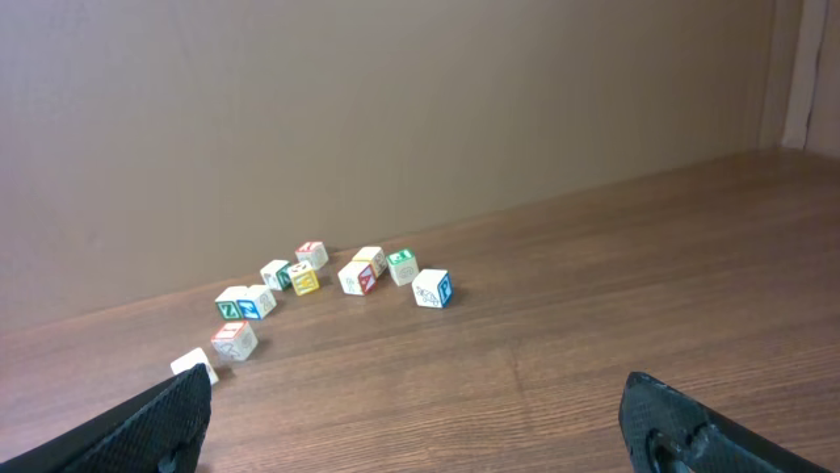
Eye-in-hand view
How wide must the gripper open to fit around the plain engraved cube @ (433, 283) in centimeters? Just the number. 4.2
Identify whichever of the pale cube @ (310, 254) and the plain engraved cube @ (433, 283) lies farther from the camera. pale cube
